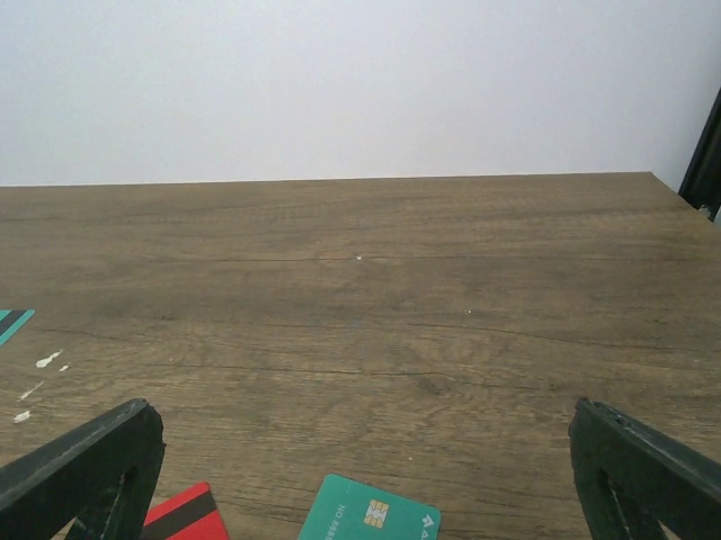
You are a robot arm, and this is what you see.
* **distance, fingertips to the teal credit card at (x=349, y=511):** 0.121 meters.
